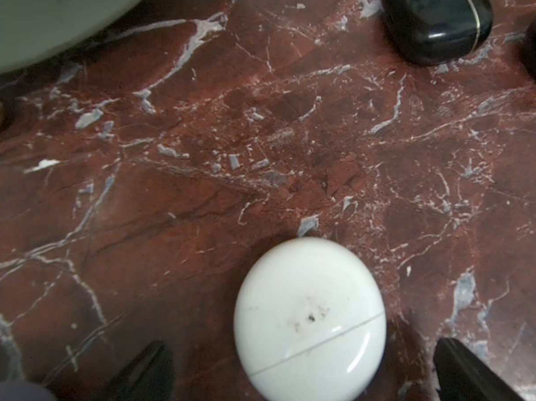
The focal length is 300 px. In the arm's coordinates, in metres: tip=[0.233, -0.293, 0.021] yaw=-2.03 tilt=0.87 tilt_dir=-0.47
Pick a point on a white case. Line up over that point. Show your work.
White case: pixel (309, 326)
Going straight down, the gripper lands at: (303, 351)
Gap right in the image ~ 0.002 m
Gap up in the image ~ 0.007 m
Image right, in the arm's axes = (cos(yaw), sin(yaw)) = (cos(-2.03), sin(-2.03)) = (-0.443, -0.896)
Image up, in the arm's axes = (-sin(yaw), cos(yaw)) = (0.896, -0.443)
Move = gap right * image right + gap up * image up = 0.002 * (-0.443, -0.896) + 0.007 * (0.896, -0.443) = (0.005, -0.005) m
Target = tip + move = (0.233, -0.293) + (0.005, -0.005) = (0.238, -0.298) m
Length of the move = sqrt(0.005**2 + (-0.005)**2) = 0.007 m
Lined up before moving (within 0.02 m)? 0.007 < 0.02, so yes
